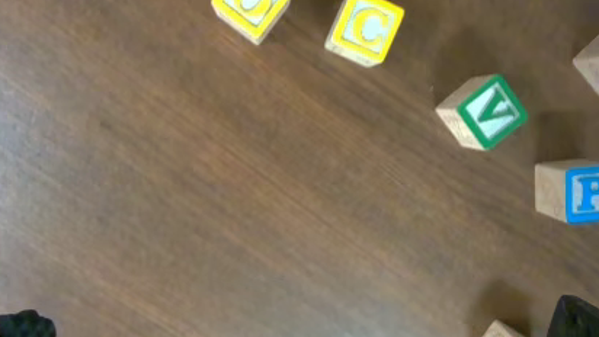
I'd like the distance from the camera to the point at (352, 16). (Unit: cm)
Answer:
It's about 24.4 cm away.
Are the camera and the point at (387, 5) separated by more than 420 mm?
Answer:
No
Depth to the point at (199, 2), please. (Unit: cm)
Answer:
It's about 26.6 cm away.
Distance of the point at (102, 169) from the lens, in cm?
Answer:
I'd estimate 27.3 cm.
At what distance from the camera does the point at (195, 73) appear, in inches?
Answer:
I'd say 10.6 in.
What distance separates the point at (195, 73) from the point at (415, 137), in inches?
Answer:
They're about 5.3 in apart.
